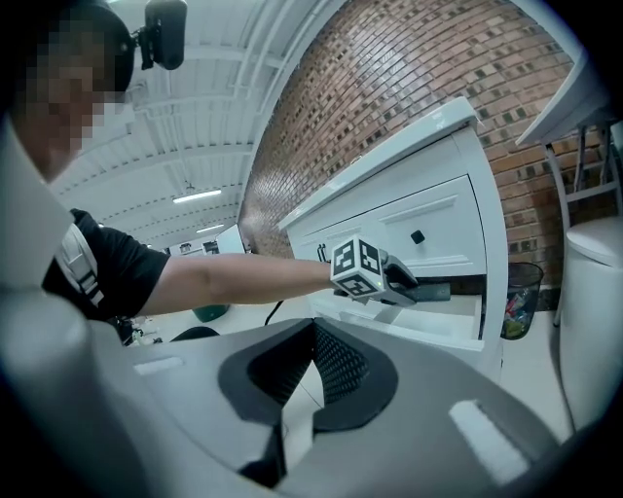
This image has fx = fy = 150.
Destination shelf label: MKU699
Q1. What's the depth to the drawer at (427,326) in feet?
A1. Roughly 1 ft.

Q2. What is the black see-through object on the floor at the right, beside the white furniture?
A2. It is a mesh waste bin with some trash in it.

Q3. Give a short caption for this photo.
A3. Person reaching toward a white cabinet

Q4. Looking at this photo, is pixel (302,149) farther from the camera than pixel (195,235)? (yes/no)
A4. No.

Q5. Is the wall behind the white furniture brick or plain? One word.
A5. Brick

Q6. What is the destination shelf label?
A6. MKU699

